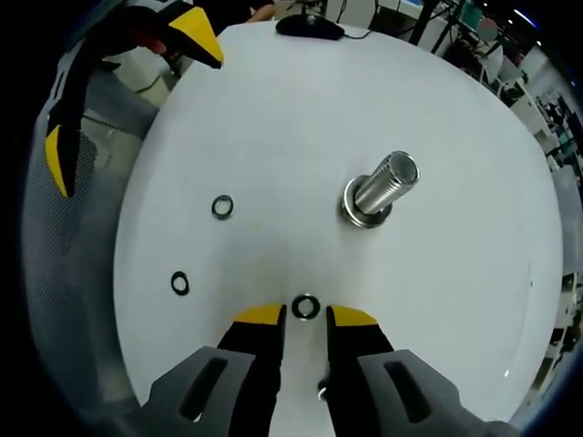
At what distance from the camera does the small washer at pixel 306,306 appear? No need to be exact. 12 cm.
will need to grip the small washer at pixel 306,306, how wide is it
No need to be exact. roughly 2 cm
